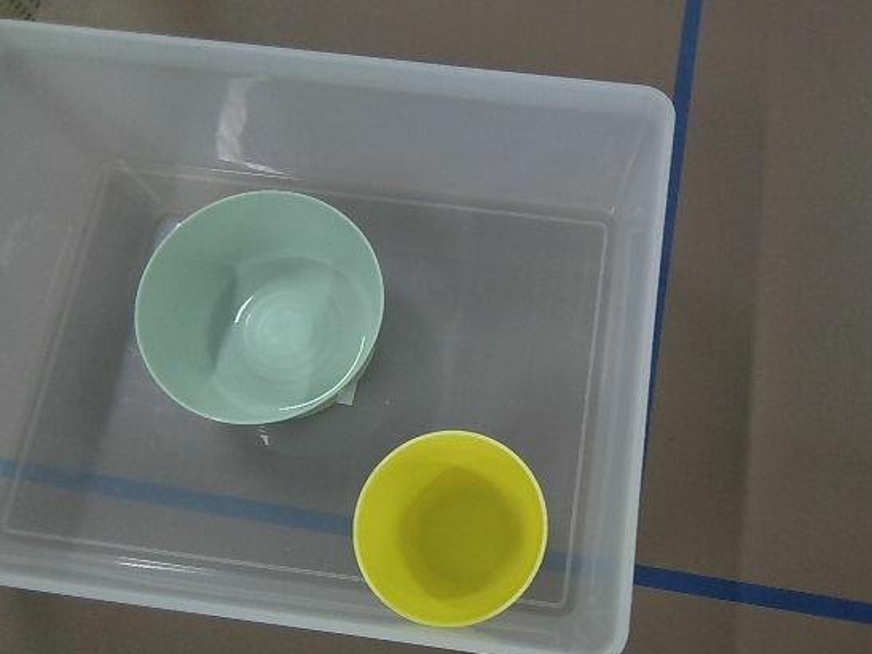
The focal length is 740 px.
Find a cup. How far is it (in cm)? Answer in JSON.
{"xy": [451, 530], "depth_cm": 37.0}
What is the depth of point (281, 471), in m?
0.38
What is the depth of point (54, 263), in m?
0.40
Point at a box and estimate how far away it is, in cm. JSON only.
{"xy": [397, 96], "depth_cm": 34.4}
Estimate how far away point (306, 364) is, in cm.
39.3
